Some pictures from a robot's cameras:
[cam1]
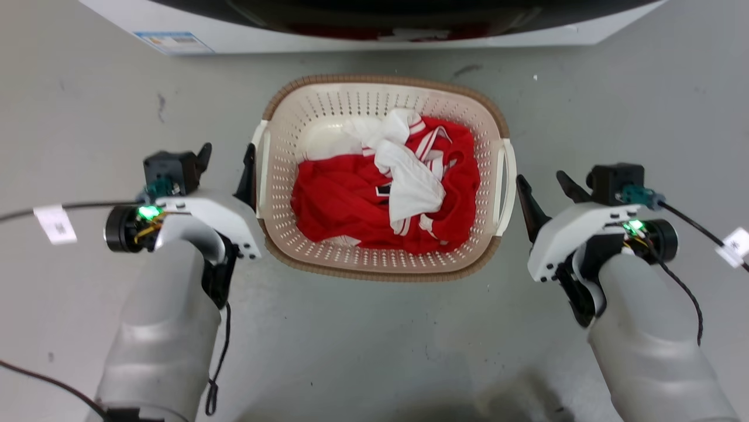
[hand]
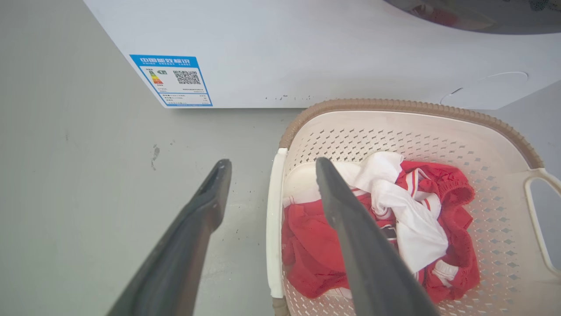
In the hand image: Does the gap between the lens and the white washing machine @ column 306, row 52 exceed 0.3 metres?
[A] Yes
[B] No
[B] No
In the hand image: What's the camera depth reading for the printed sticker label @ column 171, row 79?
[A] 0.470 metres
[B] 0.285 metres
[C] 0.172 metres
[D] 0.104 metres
[B] 0.285 metres
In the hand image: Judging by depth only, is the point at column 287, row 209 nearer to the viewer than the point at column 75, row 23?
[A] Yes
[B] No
[A] Yes
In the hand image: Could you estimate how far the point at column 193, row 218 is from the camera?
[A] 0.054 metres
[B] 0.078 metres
[B] 0.078 metres
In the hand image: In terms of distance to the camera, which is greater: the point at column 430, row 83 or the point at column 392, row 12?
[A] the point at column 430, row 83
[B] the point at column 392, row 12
[A] the point at column 430, row 83
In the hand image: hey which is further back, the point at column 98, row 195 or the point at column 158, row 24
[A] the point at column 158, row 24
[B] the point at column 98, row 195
[B] the point at column 98, row 195
